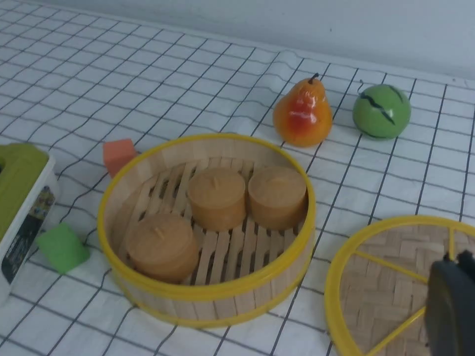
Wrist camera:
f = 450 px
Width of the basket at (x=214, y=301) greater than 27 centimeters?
No
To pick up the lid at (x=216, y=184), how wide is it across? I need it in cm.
Roughly 6.0 centimeters
